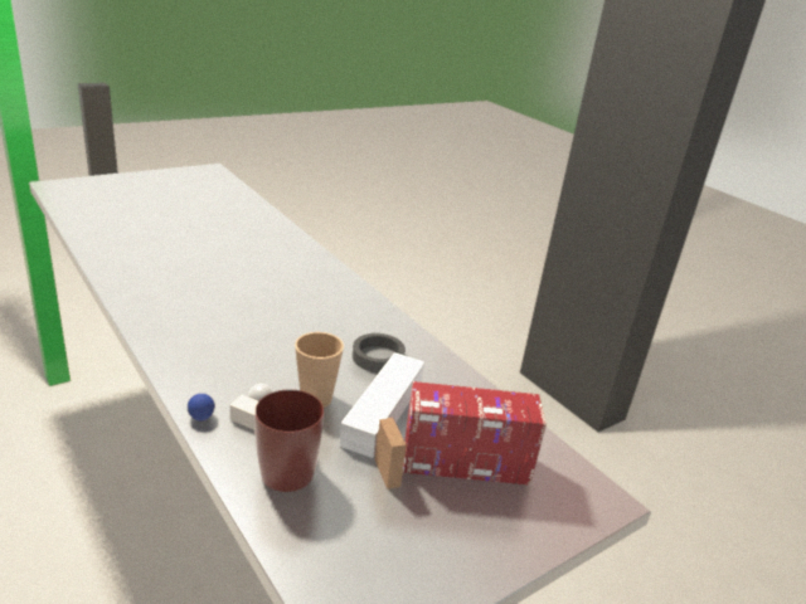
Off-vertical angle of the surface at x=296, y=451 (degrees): 2
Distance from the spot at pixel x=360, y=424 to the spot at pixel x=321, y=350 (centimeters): 17
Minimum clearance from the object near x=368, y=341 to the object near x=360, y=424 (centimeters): 1
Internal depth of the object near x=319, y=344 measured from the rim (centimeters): 10
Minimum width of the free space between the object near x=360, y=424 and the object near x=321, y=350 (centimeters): 5
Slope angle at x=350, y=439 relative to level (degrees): 90
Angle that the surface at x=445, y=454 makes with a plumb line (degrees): 0
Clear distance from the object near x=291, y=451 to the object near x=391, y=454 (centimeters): 9
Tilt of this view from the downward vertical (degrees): 61
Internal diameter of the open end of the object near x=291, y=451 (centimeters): 9
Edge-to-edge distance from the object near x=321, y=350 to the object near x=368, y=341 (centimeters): 9
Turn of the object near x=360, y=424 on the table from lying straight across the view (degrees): 69
